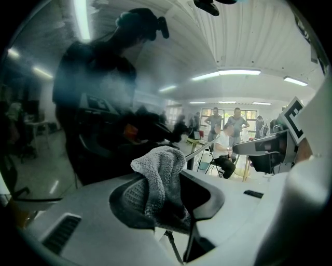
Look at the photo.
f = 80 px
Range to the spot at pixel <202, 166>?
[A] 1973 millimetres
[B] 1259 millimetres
A
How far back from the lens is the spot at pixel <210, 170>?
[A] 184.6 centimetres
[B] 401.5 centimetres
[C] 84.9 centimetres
A
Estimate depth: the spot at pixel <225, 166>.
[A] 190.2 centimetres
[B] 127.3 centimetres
B
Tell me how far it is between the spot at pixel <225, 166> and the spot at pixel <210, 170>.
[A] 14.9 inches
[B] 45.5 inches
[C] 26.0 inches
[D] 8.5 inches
C
